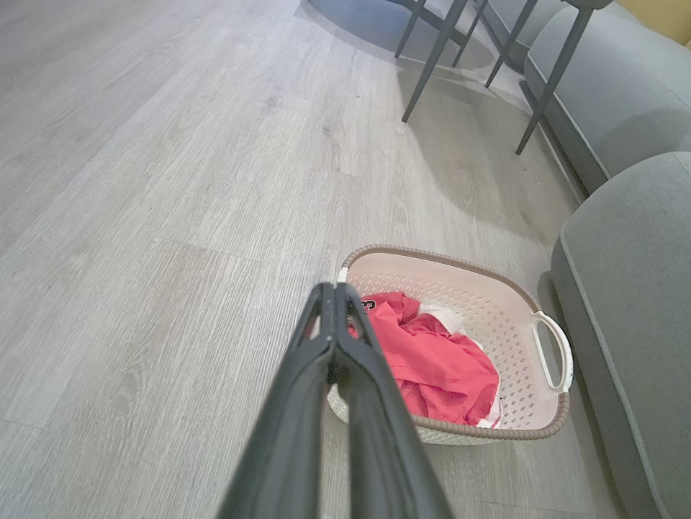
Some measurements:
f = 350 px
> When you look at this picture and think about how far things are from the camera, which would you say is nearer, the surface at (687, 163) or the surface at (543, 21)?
the surface at (687, 163)
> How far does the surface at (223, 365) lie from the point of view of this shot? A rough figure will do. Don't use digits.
forty-nine centimetres
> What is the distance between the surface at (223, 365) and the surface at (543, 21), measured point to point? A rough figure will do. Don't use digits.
one hundred eighty-four centimetres
